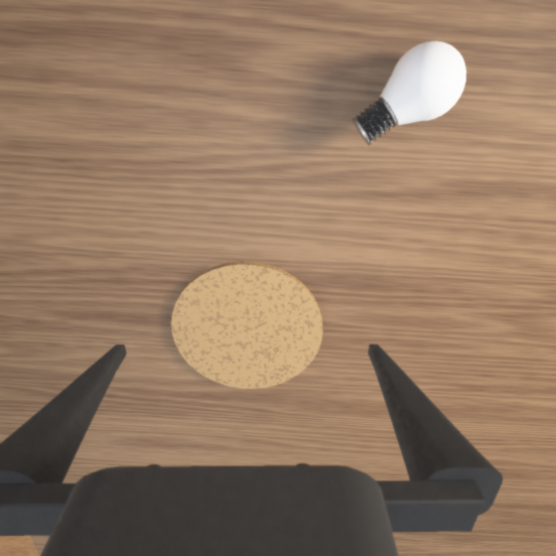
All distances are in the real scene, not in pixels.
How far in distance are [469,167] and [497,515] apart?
0.974 ft

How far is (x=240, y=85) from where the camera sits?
164 mm

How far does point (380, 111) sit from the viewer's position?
151 mm

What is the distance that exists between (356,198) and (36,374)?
0.753 feet

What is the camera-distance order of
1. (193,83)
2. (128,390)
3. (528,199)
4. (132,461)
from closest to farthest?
(193,83) → (528,199) → (128,390) → (132,461)

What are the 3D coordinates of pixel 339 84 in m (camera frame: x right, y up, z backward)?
(0.027, 0.084, -0.163)

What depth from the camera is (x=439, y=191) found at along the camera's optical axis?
0.184m

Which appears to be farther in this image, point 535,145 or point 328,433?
point 328,433

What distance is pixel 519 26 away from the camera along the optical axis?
6.00 inches

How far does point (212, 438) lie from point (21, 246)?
6.89 inches

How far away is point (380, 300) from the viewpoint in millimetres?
214

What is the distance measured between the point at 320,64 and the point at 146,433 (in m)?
0.256

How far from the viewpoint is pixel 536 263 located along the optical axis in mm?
202

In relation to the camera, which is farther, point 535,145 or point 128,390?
point 128,390

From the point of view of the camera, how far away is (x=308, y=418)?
0.850 feet

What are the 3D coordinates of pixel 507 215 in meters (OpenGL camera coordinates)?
(0.117, 0.032, -0.190)

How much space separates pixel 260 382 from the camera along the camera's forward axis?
23.9cm

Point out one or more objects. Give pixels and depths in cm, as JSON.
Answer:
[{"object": "bulb", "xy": [415, 89], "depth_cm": 14.1}, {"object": "coaster", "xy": [247, 325], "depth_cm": 21.8}]
